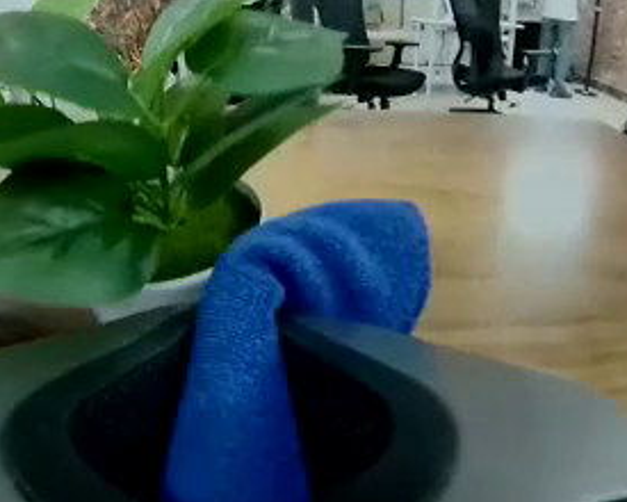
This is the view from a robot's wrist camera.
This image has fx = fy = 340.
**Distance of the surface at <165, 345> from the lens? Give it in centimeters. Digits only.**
8.5

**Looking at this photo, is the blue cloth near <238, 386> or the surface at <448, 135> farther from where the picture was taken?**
surface at <448, 135>

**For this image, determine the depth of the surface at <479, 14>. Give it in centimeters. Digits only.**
172.1

